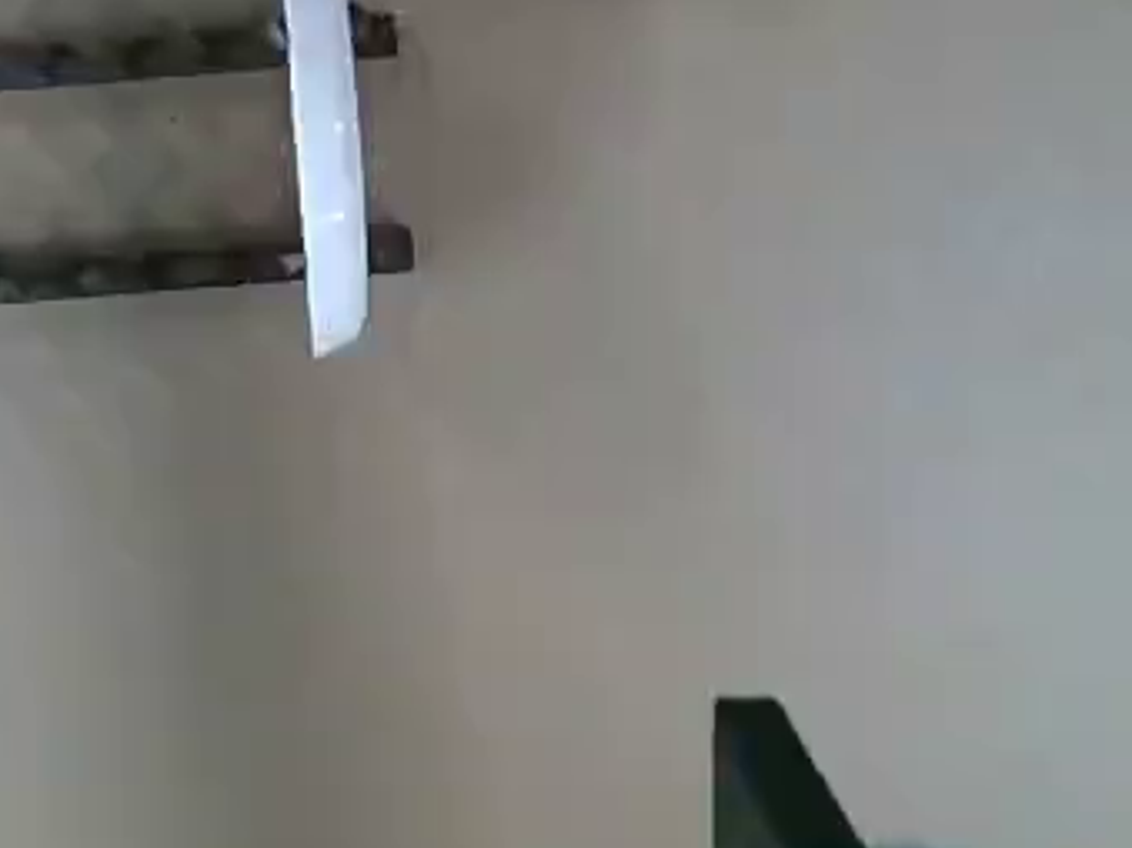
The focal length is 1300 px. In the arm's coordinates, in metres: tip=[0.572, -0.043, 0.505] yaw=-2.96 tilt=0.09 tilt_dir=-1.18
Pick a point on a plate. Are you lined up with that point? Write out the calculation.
Plate: pixel (325, 138)
Going straight down, the gripper lands at: (421, 340)
Gap right in the picture ≈ -0.032 m
Gap up in the picture ≈ 0.090 m
Picture right, in the arm's axes = (cos(yaw), sin(yaw)) = (cos(-2.96), sin(-2.96)) = (-0.984, -0.181)
Picture up, in the arm's axes = (-sin(yaw), cos(yaw)) = (0.181, -0.984)
Move = gap right * picture right + gap up * picture up = -0.032 * (-0.984, -0.181) + 0.090 * (0.181, -0.984) = (0.048, -0.083) m
Target = tip + move = (0.572, -0.043) + (0.048, -0.083) = (0.620, -0.126) m
Distance to move = sqrt(0.048^2 + (-0.083)^2) = 0.096 m
Lined up (within 0.02 m)? 0.096 >= 0.02, so no
